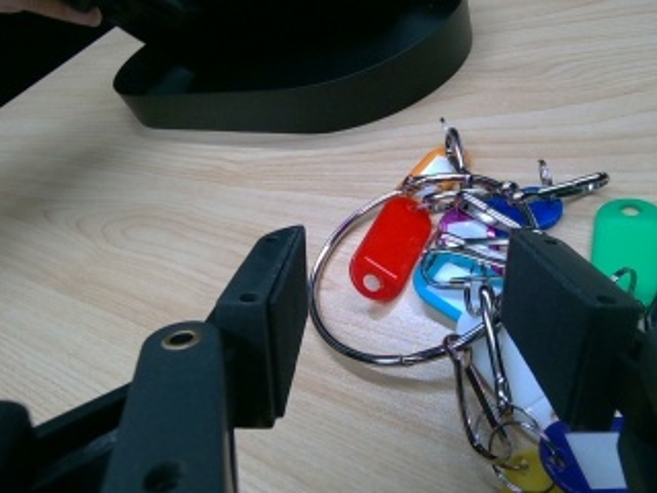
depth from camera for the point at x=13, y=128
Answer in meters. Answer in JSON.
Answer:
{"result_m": 0.482}
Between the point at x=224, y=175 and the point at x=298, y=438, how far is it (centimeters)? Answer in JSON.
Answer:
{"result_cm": 17.1}
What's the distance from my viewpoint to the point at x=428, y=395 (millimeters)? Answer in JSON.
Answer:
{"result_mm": 137}
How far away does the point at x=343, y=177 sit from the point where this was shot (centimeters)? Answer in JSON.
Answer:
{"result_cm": 22.6}
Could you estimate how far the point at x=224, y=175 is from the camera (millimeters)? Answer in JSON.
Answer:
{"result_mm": 271}
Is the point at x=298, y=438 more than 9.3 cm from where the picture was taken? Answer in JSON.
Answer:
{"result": true}
